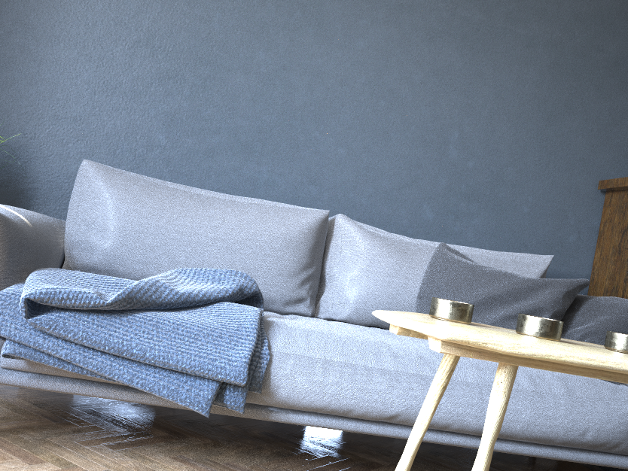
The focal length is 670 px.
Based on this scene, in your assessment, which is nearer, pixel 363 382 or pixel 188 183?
pixel 363 382

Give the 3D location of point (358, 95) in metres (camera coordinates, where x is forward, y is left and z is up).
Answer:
(2.67, -0.18, 0.56)

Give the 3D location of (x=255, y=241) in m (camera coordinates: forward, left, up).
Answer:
(2.19, 0.19, -0.02)

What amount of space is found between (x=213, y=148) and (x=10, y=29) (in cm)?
83

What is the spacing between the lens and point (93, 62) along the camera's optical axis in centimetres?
246

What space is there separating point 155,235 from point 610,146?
78.1 inches

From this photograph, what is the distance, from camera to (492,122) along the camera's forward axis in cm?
279

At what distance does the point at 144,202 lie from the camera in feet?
7.00

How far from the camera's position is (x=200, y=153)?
2539 millimetres

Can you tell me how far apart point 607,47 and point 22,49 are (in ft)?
7.75

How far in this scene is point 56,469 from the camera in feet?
5.15

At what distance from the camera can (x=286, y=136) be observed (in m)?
2.61

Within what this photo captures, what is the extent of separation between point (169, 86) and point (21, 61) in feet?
1.72

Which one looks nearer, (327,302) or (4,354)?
(4,354)

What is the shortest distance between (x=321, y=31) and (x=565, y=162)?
1.17 m

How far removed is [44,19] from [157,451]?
1.59m

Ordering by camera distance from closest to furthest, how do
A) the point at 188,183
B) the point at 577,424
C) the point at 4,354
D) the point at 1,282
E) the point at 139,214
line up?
the point at 4,354 → the point at 1,282 → the point at 577,424 → the point at 139,214 → the point at 188,183

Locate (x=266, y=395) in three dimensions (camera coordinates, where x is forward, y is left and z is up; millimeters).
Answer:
(1614, 115, -390)

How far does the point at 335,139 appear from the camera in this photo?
2.65 meters

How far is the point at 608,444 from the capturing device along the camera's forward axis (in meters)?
1.83

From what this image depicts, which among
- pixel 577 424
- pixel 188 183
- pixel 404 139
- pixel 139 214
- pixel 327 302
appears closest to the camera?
pixel 577 424

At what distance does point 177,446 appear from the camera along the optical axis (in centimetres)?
193

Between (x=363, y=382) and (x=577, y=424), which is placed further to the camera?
(x=577, y=424)
